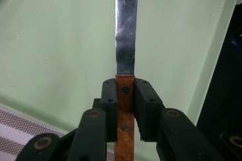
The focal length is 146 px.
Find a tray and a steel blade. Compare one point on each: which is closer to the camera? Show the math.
Tray: at (54, 50), depth ≈ 16.1 cm
Steel blade: at (126, 40), depth ≈ 9.1 cm
Comparison: 9.1 < 16.1
Answer: steel blade
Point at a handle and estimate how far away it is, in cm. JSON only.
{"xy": [125, 100], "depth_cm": 9.7}
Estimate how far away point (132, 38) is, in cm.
9.1
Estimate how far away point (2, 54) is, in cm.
14.6
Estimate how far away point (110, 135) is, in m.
0.076
